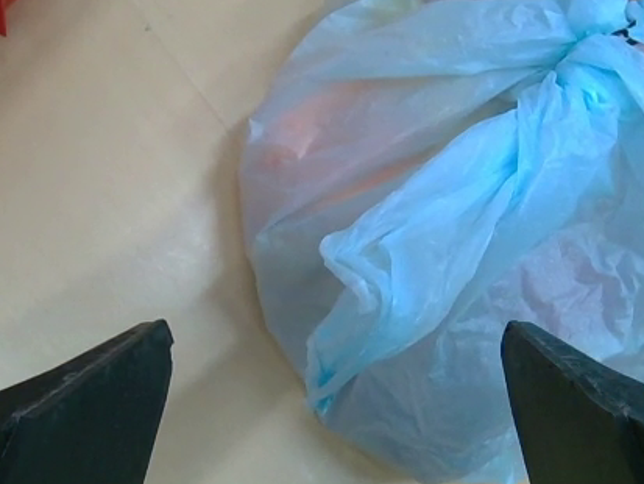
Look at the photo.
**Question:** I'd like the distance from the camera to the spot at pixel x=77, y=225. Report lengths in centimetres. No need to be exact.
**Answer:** 28 cm

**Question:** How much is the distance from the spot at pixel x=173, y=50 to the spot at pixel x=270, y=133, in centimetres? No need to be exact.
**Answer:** 9 cm

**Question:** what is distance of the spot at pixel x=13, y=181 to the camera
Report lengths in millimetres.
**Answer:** 273 mm

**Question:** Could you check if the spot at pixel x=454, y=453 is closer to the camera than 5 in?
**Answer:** no

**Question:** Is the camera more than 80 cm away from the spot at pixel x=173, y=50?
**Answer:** no

